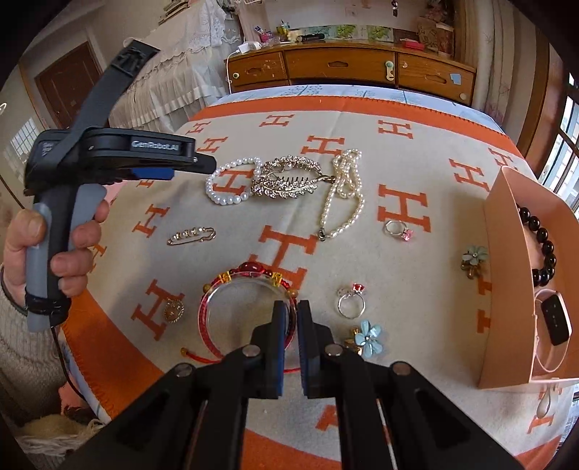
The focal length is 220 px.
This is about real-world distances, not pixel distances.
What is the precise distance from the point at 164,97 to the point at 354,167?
1490 mm

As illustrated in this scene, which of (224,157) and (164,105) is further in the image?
(164,105)

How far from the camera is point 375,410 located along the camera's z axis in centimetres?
4.6

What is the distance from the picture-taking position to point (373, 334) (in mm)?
110

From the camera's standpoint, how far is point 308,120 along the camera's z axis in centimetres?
27.8

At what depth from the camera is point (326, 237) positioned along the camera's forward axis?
0.532 feet

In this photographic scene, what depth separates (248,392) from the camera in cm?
6.2

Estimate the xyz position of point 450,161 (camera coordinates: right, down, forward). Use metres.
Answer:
(0.184, -0.101, 0.189)

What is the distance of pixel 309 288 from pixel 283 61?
1.080 metres

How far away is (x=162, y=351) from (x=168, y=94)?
4.916 feet

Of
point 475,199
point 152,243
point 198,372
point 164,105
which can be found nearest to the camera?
point 198,372

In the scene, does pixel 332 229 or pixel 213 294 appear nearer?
pixel 213 294

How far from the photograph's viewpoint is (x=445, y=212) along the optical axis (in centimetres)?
15.5

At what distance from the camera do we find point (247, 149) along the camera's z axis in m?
0.259

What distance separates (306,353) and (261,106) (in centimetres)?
41.6

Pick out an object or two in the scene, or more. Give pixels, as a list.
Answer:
- red beaded bangle [246, 318]

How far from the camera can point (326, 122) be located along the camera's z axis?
26.7cm

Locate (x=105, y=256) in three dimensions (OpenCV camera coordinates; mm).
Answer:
(-237, 9, 210)
